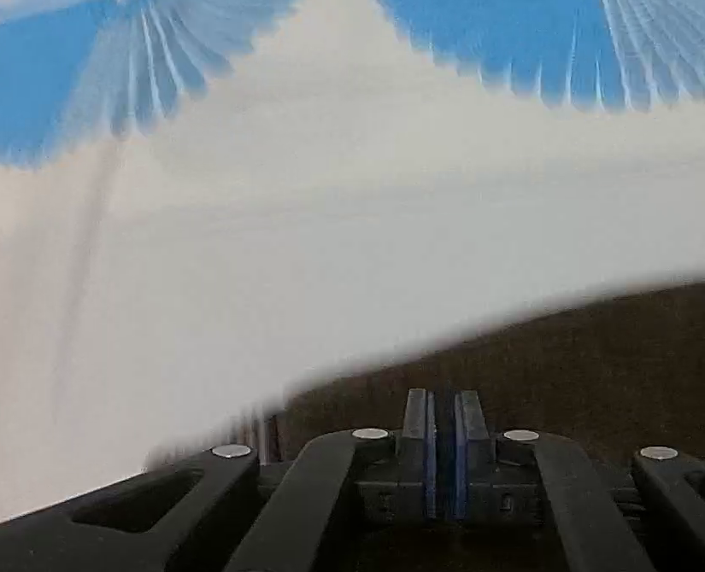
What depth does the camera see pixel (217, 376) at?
23.0 cm
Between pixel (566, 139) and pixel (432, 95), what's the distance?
6.3 cm
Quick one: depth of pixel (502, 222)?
23.8 cm
